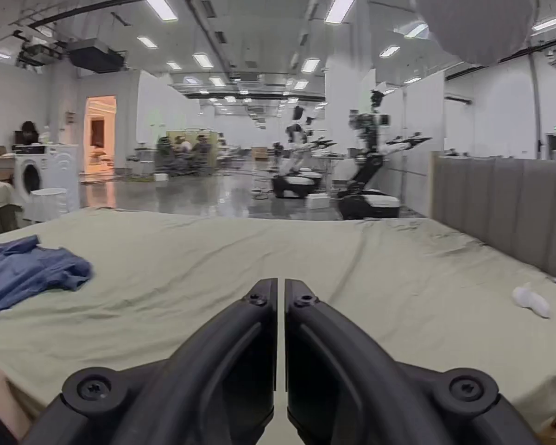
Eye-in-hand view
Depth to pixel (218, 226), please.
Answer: 114.8cm, roughly.
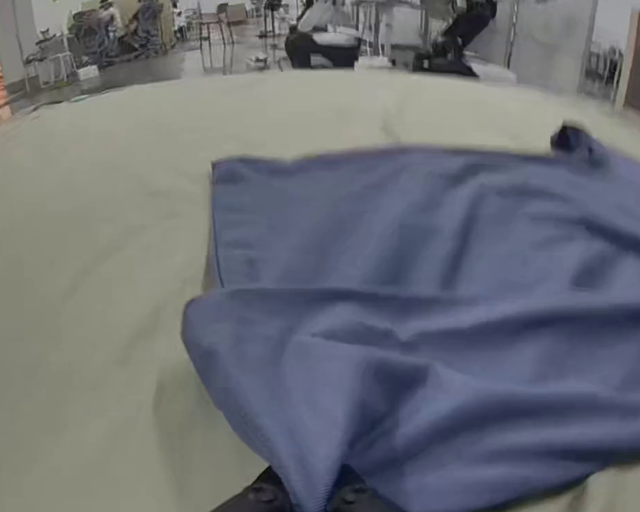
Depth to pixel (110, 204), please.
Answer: 32.3cm, roughly.
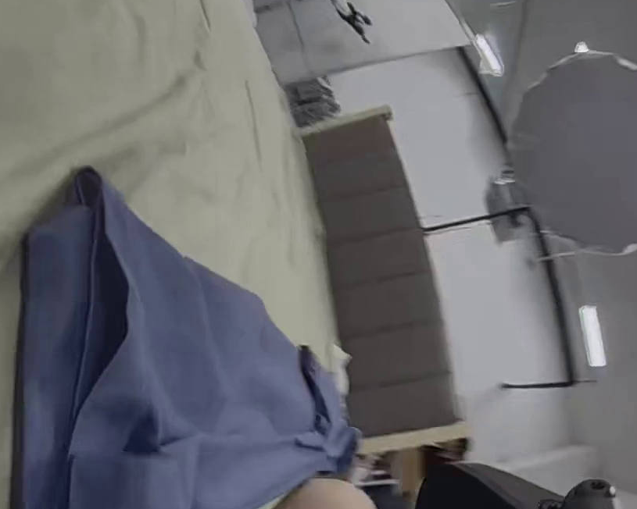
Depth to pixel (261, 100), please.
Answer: 80.5cm, roughly.
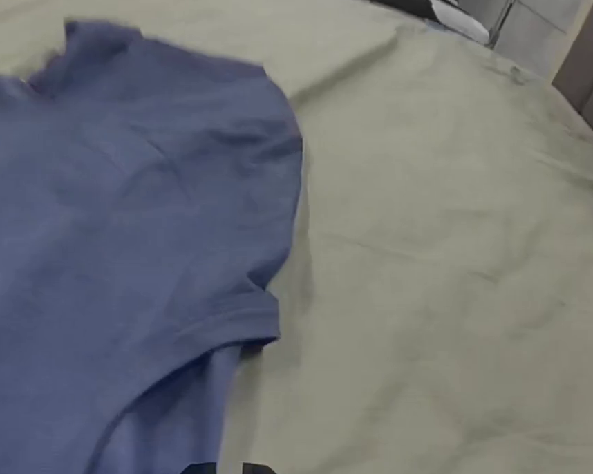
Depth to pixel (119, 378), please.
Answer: 12.0cm, roughly.
